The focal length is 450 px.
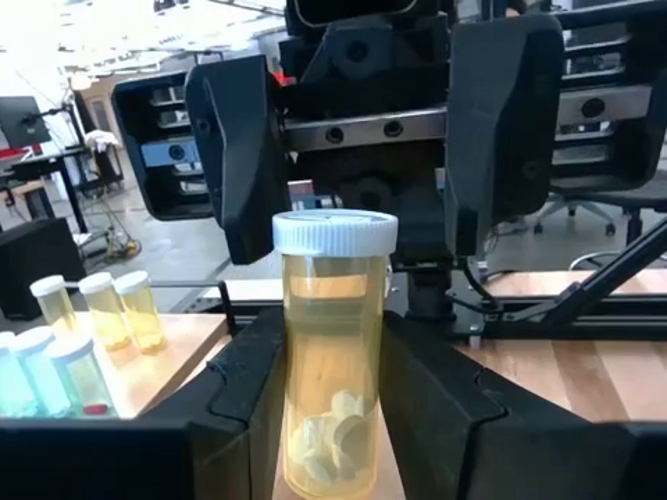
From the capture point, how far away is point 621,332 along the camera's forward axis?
519 mm

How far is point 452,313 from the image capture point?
0.570 m

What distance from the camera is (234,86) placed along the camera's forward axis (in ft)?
0.448

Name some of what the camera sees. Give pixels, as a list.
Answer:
- clear yellow white-capped medicine bottle (334, 353)

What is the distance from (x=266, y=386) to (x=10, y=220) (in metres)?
4.340

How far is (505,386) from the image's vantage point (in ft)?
0.233

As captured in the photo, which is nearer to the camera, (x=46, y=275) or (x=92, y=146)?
(x=46, y=275)

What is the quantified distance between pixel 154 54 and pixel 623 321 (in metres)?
5.144

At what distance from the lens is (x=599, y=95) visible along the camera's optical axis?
0.144 metres

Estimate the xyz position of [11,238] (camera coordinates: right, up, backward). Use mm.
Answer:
(-2101, 78, -2757)

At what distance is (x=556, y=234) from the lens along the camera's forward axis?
285.1 cm

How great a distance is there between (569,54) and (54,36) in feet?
17.862

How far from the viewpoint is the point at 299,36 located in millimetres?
158

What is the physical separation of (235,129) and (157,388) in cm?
23.8

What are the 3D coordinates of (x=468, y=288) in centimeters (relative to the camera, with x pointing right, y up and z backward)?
(17.6, -5.0, -60.7)

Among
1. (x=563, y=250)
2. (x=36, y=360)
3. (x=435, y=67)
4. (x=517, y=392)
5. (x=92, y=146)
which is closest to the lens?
(x=517, y=392)

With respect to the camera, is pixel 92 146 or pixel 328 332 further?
pixel 92 146

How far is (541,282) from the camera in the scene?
649 mm
